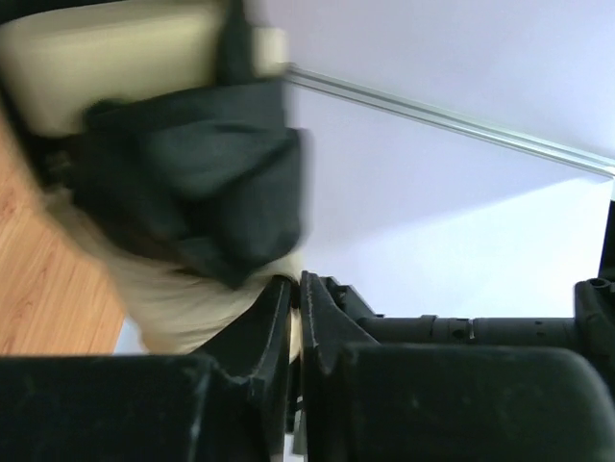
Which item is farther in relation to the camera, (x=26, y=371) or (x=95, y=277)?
(x=95, y=277)

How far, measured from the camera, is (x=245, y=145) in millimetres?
119

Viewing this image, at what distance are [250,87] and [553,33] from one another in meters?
0.675

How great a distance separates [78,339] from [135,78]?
0.638 meters

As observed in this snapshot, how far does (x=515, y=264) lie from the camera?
2.988 ft

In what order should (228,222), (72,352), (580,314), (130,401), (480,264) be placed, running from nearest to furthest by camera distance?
(130,401), (228,222), (580,314), (72,352), (480,264)

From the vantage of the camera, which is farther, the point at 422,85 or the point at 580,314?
the point at 422,85

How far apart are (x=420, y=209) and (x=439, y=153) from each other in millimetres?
138

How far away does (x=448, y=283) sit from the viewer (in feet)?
2.924

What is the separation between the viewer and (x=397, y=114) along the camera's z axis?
0.937 metres

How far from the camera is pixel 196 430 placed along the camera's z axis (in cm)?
3.4

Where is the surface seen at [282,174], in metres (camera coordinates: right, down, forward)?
(-0.008, -0.017, 0.126)

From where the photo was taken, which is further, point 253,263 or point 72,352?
point 72,352

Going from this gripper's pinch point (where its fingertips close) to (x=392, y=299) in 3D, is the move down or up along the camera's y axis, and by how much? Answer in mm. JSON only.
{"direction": "down", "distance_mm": 127}

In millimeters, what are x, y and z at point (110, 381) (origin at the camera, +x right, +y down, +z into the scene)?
(-16, 12, 32)

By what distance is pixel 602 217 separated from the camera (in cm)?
94.4

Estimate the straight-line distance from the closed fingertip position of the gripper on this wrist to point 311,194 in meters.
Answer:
0.751

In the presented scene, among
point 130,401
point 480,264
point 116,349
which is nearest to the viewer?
point 130,401

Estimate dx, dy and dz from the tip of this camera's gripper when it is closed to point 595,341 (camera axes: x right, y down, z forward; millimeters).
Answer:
(128, 28, 22)

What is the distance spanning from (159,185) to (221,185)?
0.057ft

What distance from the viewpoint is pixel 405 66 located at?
0.782 metres

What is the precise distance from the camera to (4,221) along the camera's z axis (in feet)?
1.291

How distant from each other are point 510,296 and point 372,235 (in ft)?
1.072

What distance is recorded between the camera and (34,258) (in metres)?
0.456

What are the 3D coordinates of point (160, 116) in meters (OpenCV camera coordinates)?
(-0.038, -0.030, 0.107)

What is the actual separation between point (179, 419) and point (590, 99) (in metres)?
0.927

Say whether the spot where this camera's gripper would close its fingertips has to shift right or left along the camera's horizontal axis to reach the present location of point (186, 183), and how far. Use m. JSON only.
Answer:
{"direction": "left", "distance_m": 0.023}
